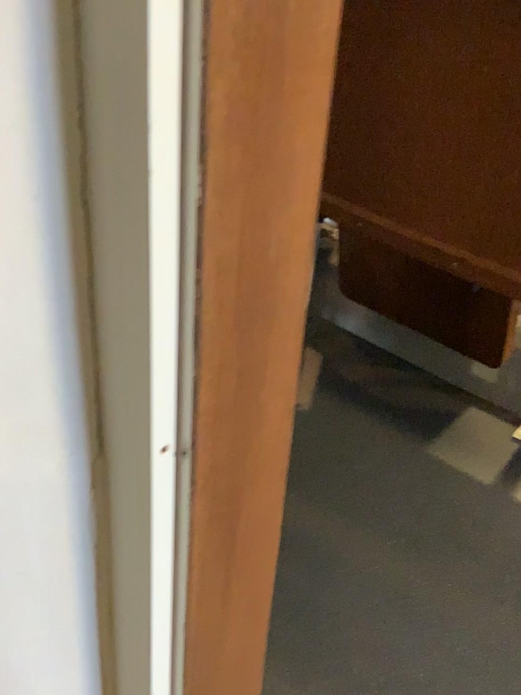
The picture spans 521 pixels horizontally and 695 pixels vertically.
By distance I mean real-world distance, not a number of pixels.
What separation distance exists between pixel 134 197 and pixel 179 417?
153mm

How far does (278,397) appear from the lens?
632 mm

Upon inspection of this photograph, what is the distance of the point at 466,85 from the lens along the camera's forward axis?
4.30ft

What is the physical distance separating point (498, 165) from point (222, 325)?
3.02ft

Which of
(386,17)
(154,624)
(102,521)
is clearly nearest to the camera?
(102,521)

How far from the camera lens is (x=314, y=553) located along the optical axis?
47.5 inches

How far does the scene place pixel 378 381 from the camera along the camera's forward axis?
163 centimetres

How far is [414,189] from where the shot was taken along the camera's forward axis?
1.46m

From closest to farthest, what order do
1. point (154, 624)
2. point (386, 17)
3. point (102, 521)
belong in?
point (102, 521) < point (154, 624) < point (386, 17)

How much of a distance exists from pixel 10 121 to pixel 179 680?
0.48m

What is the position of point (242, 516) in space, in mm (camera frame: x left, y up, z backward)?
(14, -137, -683)

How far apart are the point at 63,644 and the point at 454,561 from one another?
707 mm

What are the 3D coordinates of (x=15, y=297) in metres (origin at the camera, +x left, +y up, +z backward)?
(0.14, 0.03, -0.50)

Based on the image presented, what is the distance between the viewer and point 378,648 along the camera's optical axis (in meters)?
1.07

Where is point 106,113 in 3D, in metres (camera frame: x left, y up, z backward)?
(0.08, 0.12, -0.46)

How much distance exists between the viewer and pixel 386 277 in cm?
171

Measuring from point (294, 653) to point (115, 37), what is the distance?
2.71 ft

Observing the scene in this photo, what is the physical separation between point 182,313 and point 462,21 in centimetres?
95

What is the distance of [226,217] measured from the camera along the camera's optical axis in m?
0.50

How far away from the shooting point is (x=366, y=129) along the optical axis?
1.48 meters

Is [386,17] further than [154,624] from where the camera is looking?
Yes

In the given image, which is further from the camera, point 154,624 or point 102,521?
point 154,624
